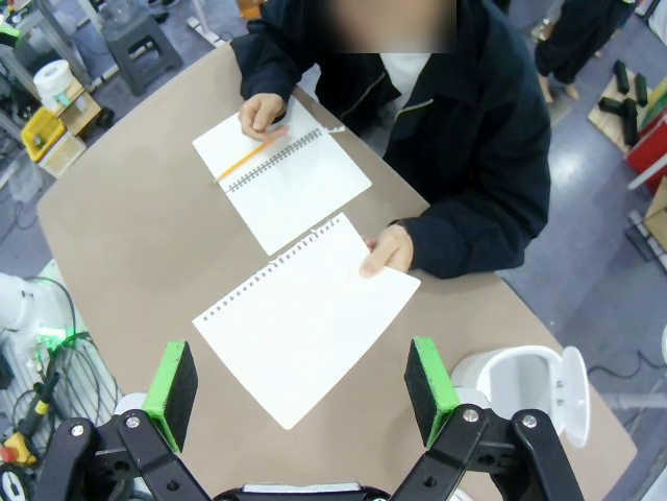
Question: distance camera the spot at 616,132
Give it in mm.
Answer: About 1579 mm

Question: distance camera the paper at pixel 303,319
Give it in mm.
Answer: About 577 mm

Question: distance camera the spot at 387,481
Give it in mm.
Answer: About 487 mm

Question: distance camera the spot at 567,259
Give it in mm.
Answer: About 1422 mm

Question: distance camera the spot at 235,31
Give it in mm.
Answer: About 1884 mm

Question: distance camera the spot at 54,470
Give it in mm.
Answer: About 64 mm

